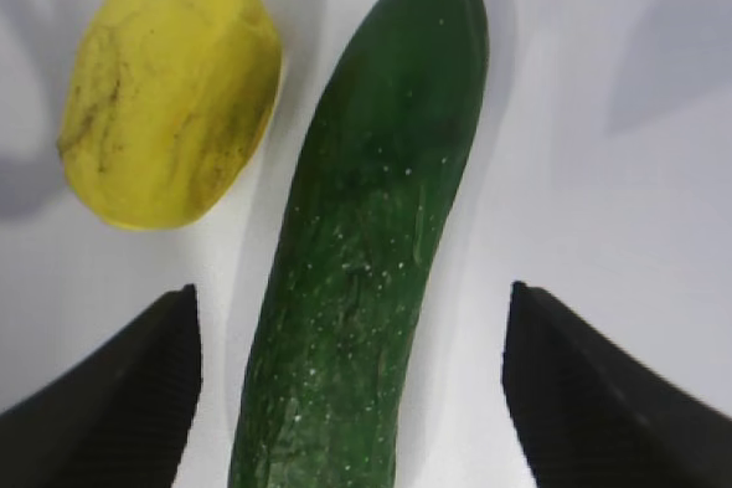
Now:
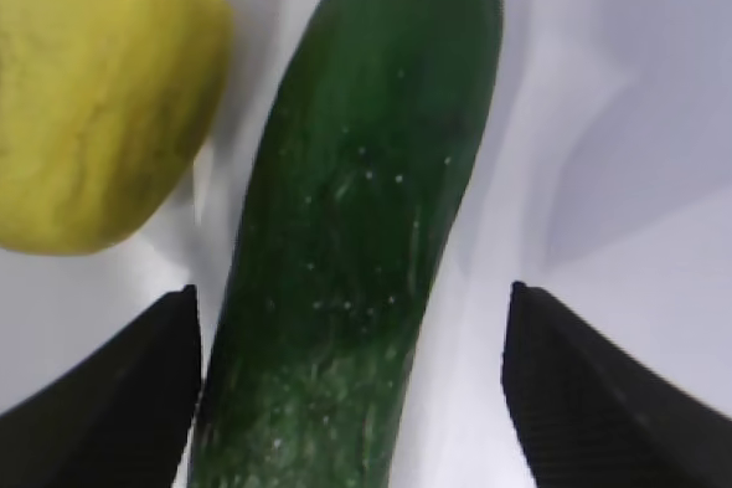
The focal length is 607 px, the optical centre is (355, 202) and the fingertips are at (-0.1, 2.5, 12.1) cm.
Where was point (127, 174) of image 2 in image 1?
[205, 167]
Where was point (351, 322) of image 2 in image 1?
[370, 281]
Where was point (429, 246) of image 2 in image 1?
[431, 225]
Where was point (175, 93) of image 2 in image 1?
[241, 108]
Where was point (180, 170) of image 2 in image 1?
[240, 169]
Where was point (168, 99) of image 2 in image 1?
[236, 113]
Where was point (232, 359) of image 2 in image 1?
[279, 307]
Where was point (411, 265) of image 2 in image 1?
[416, 239]
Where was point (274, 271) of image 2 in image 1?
[313, 237]
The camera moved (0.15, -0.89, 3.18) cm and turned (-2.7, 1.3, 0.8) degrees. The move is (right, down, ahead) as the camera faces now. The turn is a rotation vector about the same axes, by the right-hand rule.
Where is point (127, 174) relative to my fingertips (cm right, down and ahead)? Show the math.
In image 1: (205, 167)
Lens distortion: small
Without the rotation = (205, 167) rotated by (2.7, -1.3, -0.8) degrees = (189, 140)
Disparity in x = 189 − 127 = 62 px
Pixels from centre = 189 − 355 = -166 px
Depth = (focal length × move right − pixels from centre × move ahead) ÷ disparity = (607 × 0.15 − (-166) × 3.18) ÷ 62 = (91.05 − (-527.88)) ÷ 62 = 618.93 ÷ 62 = 10.0 cm
Right of the camera = (x − centre x) × depth ÷ focal length = (127 − 355) × 10.0 ÷ 607 = -3.8 cm
Down from the camera = (y − centre y) × depth ÷ focal length = (174 − 202) × 10.0 ÷ 607 = -0.5 cm
Offset = (right, down, depth) − fingertips = (-3.8, -0.5, 10.0) − (-0.1, 2.5, 12.1) = (-3.7, -3.0, -2.1) cm
Between the fingers? no
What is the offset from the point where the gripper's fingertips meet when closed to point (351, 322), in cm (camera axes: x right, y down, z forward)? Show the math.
In image 1: (370, 281)
Lens distortion: small
Without the rotation = (370, 281) rotated by (2.7, -1.3, -0.8) degrees = (357, 252)
Disparity in y = 252 − 322 = -70 px
Pixels from centre = 252 − 202 = 50 px
Depth = (focal length × move down − pixels from centre × move ahead) ÷ disparity = (607 × (-0.89) − 50 × 3.18) ÷ (-70) = (-540.23 − 159) ÷ (-70) = -699.23 ÷ (-70) = 10.0 cm
Right of the camera = (x − centre x) × depth ÷ focal length = (351 − 355) × 10.0 ÷ 607 = -0.1 cm
Down from the camera = (y − centre y) × depth ÷ focal length = (322 − 202) × 10.0 ÷ 607 = 2.0 cm
Offset = (right, down, depth) − fingertips = (-0.1, 2.0, 10.0) − (-0.1, 2.5, 12.1) = (0.0, -0.5, -2.1) cm
Between the fingers? maybe
